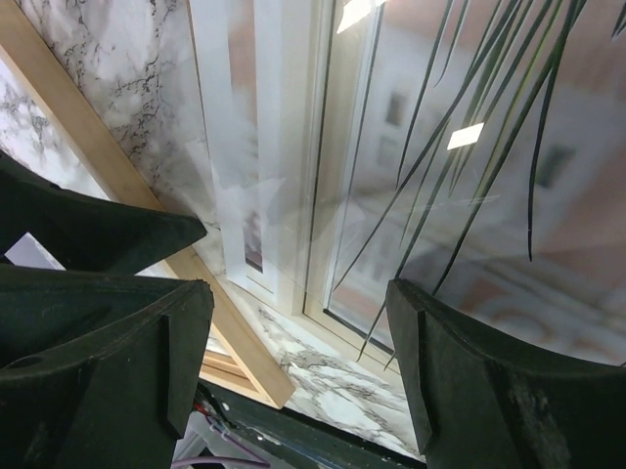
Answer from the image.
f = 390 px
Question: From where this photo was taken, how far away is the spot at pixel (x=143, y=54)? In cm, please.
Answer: 16.6 cm

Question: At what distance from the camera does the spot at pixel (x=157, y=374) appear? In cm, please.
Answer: 9.8 cm

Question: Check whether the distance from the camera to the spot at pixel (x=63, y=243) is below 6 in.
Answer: No

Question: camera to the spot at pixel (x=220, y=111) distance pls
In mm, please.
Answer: 154 mm

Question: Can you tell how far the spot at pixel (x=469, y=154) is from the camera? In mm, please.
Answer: 103 mm

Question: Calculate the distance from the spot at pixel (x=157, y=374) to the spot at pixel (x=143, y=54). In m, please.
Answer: 0.139 m

